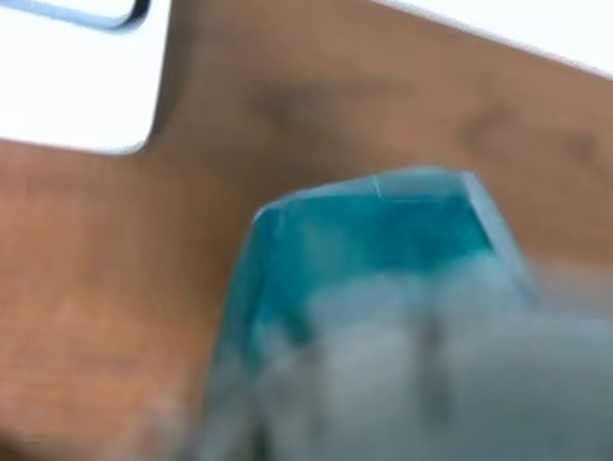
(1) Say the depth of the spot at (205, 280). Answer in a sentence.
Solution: It's 304 millimetres away.
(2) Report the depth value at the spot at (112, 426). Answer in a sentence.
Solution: It's about 269 millimetres away.
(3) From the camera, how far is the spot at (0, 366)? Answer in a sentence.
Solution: The depth is 265 millimetres.
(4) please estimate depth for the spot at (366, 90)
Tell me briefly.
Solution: Maybe 377 millimetres.
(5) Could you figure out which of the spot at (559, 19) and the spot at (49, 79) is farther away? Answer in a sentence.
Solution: The spot at (559, 19) is farther.
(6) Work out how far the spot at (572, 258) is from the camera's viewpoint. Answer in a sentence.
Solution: Its depth is about 382 millimetres.
